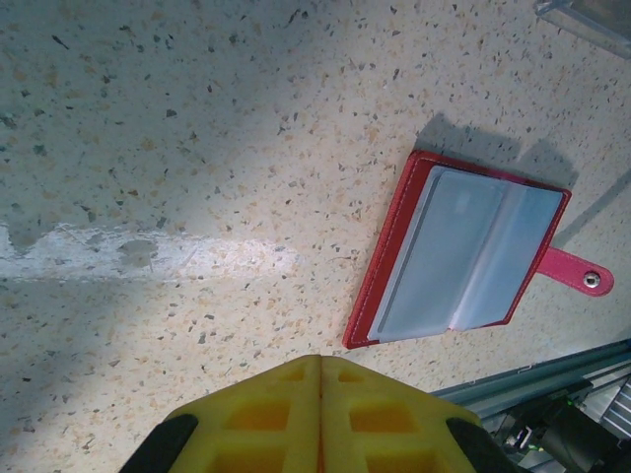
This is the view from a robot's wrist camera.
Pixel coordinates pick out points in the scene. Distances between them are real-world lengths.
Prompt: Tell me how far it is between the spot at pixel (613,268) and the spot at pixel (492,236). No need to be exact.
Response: 256 millimeters

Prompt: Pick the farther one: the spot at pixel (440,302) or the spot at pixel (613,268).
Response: The spot at pixel (613,268)

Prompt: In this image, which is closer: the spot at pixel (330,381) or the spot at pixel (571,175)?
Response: The spot at pixel (330,381)

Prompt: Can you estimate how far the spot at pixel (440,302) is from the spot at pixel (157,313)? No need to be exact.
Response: 149 millimeters

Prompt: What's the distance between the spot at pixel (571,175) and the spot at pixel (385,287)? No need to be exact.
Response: 166 millimeters

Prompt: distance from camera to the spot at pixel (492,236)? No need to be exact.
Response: 215 millimeters

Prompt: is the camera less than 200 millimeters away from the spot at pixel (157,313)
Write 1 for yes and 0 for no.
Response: 1

